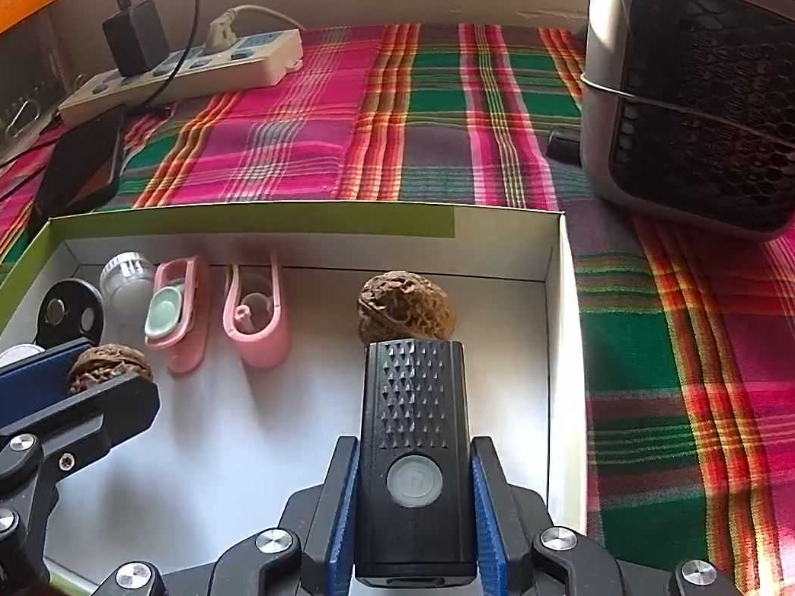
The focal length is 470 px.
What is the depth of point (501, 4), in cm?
38.2
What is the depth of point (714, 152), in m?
0.152
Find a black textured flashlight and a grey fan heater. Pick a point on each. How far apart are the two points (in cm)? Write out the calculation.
Black textured flashlight: pixel (413, 432), depth ~ 11.2 cm
Grey fan heater: pixel (710, 90), depth ~ 13.4 cm
Offset in the image plane ~ 16.4 cm
Depth offset = 13.4 - 11.2 = 2.2 cm
Straight-line distance = sqrt(offset in the image plane**2 + depth offset**2) = sqrt(16.4**2 + 2.2**2) = 16.5 cm
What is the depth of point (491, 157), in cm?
22.8
